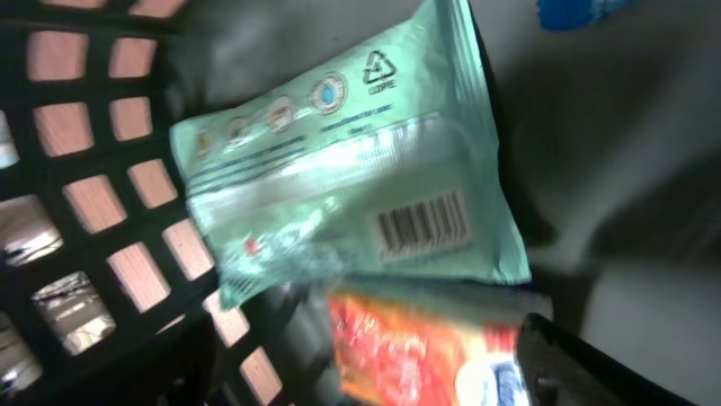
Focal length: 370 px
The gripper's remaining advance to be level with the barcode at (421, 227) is 30 mm.
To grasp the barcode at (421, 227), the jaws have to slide right.
